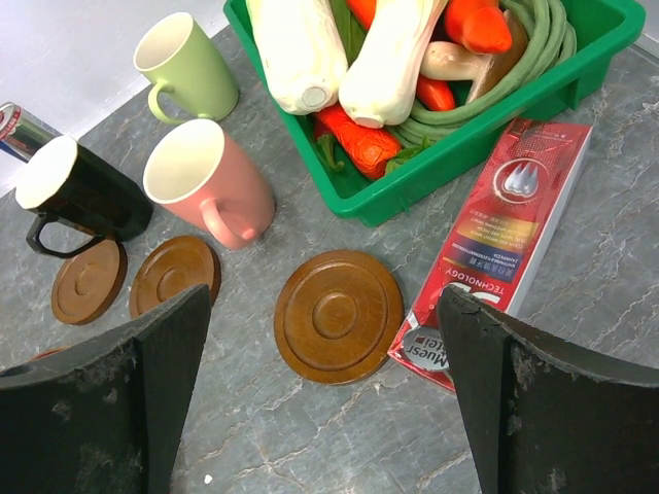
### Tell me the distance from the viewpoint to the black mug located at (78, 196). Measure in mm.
393 mm, roughly.

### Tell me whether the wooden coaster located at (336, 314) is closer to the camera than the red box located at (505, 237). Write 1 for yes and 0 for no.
0

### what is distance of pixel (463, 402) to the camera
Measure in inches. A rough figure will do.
Its depth is about 5 in.

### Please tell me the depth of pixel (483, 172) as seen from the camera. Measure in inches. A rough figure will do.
Its depth is about 11 in.

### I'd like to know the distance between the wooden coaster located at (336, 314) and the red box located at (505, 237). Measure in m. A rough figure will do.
Just about 0.14 m.

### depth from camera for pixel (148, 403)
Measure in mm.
I'd estimate 99 mm.

